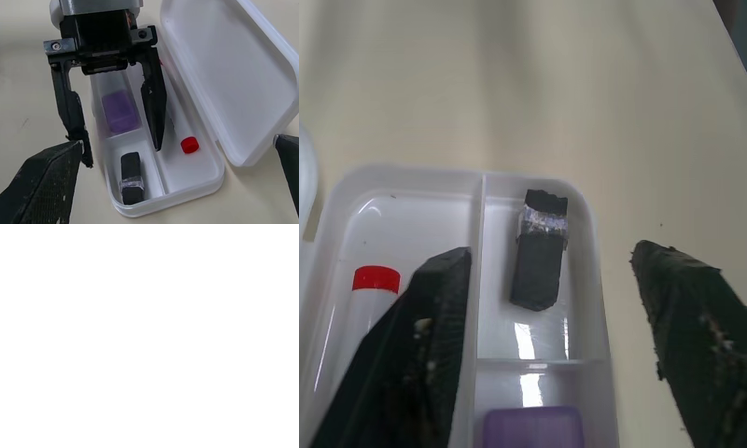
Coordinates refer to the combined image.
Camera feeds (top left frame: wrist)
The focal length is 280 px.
1. what depth is the lilac marker seen at [120, 110] at
Answer in a sentence.
In this image, the depth of the lilac marker seen at [120, 110] is roughly 9.6 inches.
2. From the camera, how far is the pencil case seen at [262, 83]? Answer in a sentence.
The pencil case seen at [262, 83] appears at a camera distance of 7.0 inches.
3. Width of the lilac marker seen at [120, 110] please. Answer in a sentence.
The real-world width of the lilac marker seen at [120, 110] is close to 1.1 inches.
